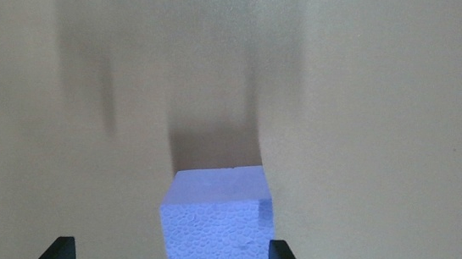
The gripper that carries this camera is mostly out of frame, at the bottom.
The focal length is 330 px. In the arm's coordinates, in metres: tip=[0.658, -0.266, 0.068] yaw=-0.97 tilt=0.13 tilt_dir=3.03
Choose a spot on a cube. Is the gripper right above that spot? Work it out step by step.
Cube: at (215, 234)
Spot straight below the gripper: (176, 243)
Gap right in the image: about 0.021 m
Gap up in the image: about 0.006 m
Image right, in the arm's axes = (cos(yaw), sin(yaw)) = (cos(-0.97), sin(-0.97)) = (0.565, -0.825)
Image up, in the arm's axes = (-sin(yaw), cos(yaw)) = (0.825, 0.565)
Move = gap right * image right + gap up * image up = 0.021 * (0.565, -0.825) + 0.006 * (0.825, 0.565) = (0.017, -0.014) m
Target = tip + move = (0.658, -0.266) + (0.017, -0.014) = (0.675, -0.280) m
Length of the move = sqrt(0.017^2 + (-0.014)^2) = 0.022 m
Lined up (within 0.02 m)? 0.022 >= 0.02, so no
